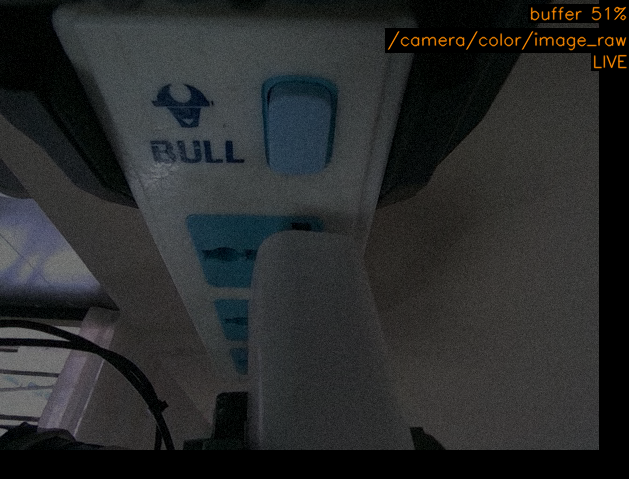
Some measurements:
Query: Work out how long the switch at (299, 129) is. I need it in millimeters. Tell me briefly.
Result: Approximately 17 millimetres.
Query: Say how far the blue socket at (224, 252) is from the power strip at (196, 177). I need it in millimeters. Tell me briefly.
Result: ~30 millimetres
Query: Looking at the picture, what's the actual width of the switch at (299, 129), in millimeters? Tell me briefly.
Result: About 11 millimetres, judging by the image.
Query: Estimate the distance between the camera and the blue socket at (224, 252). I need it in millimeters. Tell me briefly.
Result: Maybe 101 millimetres.
